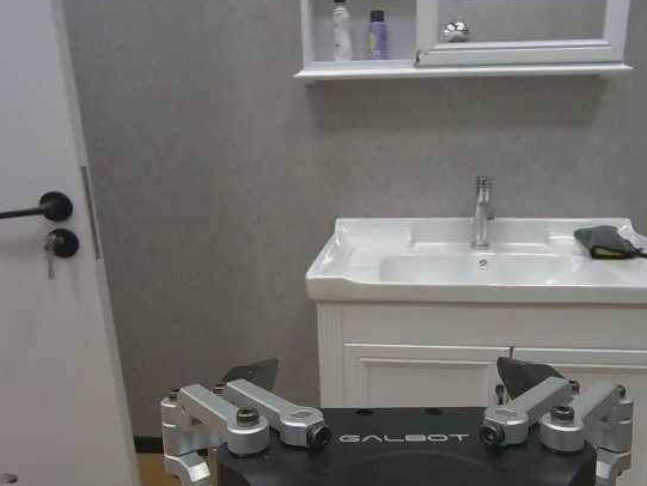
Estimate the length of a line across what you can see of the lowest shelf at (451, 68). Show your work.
Real span ≈ 76.5 cm
Edge pixels: (299, 72), (628, 65)
Apparent span = √((628 - 299)² + (72 - 65)²) = 329 px
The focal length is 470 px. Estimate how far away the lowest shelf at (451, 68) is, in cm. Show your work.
Depth = focal length · real span / apparent span = 470 · 76.5 / 329 = 109.3 cm
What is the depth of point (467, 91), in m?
1.224
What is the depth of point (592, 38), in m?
1.100
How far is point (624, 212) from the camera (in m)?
1.274
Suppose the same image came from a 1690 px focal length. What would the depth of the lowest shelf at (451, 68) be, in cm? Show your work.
Depth = focal length · real span / apparent span = 1690 · 76.5 / 329 = 393.0 cm
